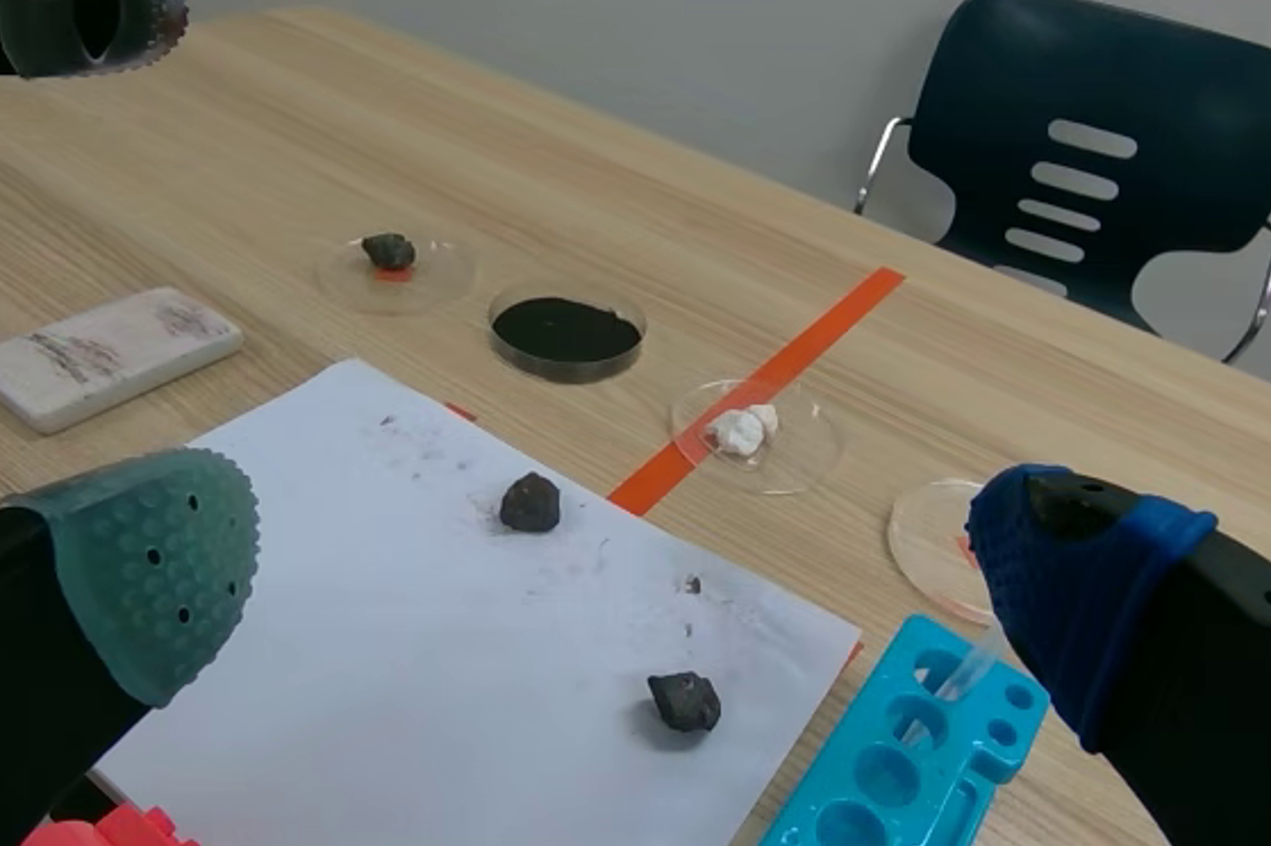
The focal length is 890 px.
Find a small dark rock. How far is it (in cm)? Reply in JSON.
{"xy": [687, 703], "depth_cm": 32.3}
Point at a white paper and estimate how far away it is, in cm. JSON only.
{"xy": [424, 762], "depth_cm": 30.9}
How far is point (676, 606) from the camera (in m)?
0.376
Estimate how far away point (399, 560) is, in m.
0.374
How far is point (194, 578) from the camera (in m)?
0.097
